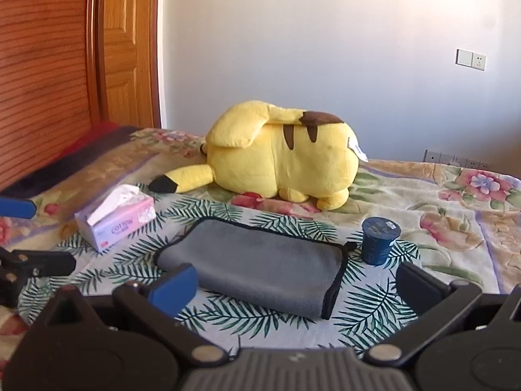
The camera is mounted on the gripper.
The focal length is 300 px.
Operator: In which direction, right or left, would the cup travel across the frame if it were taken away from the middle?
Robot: Right
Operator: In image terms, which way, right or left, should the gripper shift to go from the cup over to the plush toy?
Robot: Left
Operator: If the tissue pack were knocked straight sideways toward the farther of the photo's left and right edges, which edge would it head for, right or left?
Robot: Right
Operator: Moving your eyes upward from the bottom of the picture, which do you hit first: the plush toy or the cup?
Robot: The cup
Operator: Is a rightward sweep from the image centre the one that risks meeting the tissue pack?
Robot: No
